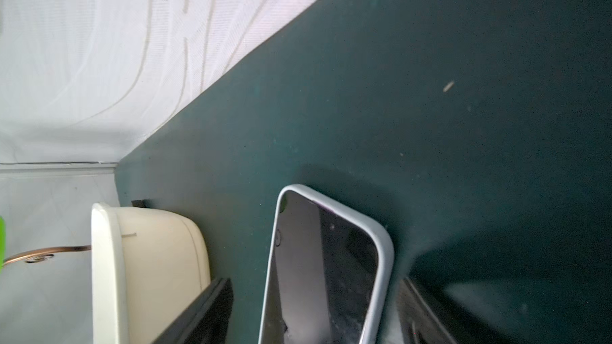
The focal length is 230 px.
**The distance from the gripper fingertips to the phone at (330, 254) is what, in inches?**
1.1 in

